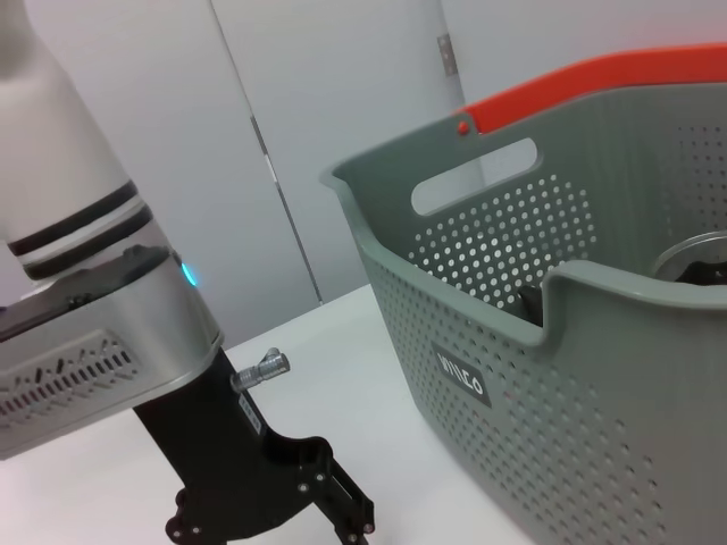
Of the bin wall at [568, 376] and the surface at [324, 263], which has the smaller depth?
bin wall at [568, 376]

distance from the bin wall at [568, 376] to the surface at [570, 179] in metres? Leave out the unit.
0.325

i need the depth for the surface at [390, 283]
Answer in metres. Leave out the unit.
0.405

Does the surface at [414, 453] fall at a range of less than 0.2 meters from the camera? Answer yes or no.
no

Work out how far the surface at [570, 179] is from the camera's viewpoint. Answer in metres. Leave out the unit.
0.544

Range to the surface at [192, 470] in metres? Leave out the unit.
0.307

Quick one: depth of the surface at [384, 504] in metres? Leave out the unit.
0.440

